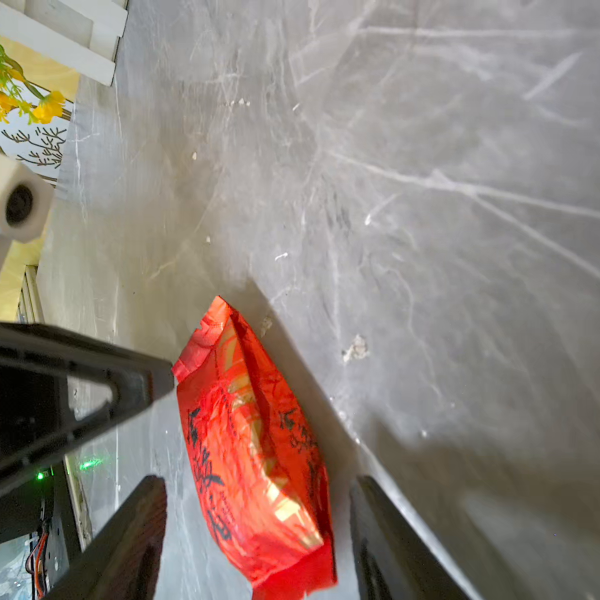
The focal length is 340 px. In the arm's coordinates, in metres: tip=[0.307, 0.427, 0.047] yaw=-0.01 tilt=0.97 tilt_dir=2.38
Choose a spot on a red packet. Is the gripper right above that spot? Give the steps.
Red packet: pixel (259, 471)
Where the gripper would land: (302, 475)
Gap right in the image ≈ -0.012 m
Gap up in the image ≈ 0.000 m
Image right, in the arm's axes = (cos(yaw), sin(yaw)) = (cos(-0.01), sin(-0.01)) = (1.000, -0.010)
Image up, in the arm's axes = (-sin(yaw), cos(yaw)) = (0.010, 1.000)
Move = gap right × image right + gap up × image up = -0.012 × (1.000, -0.010) + 0.000 × (0.010, 1.000) = (-0.012, 0.000) m
Goal = tip + move = (0.307, 0.427) + (-0.012, 0.000) = (0.295, 0.427) m
Distance to move = √((-0.012)² + 0.000²) = 0.012 m
Lined up (within 0.02 m)? 0.012 < 0.02, so yes
